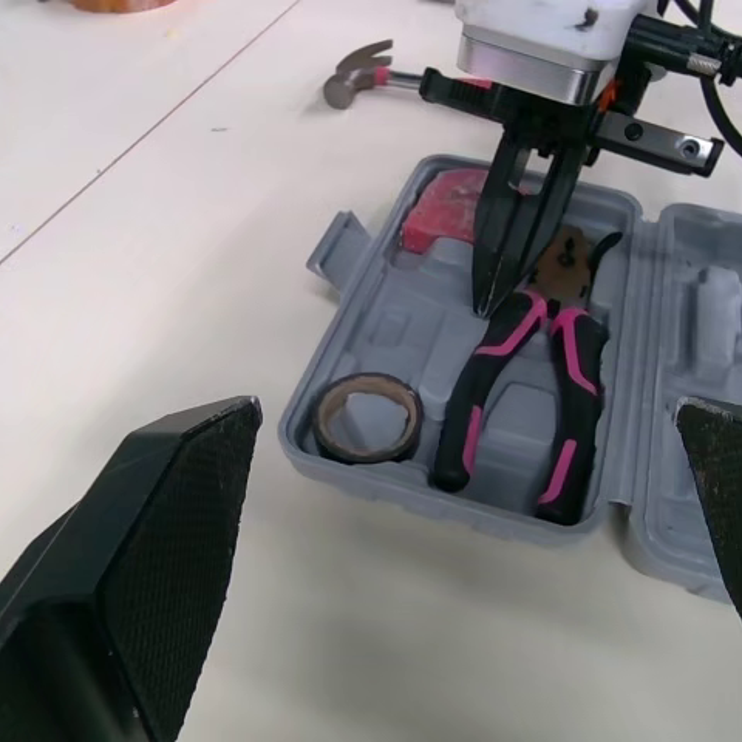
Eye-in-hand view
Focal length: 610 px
Quick check: width of the tape roll seen at column 381, row 385? Answer in a sentence.
Edge to edge, the tape roll seen at column 381, row 385 spans 0.042 m.
What's the camera's distance to the tape roll seen at column 381, row 385? Answer in a sentence.
From the lens, the tape roll seen at column 381, row 385 is about 0.244 m away.
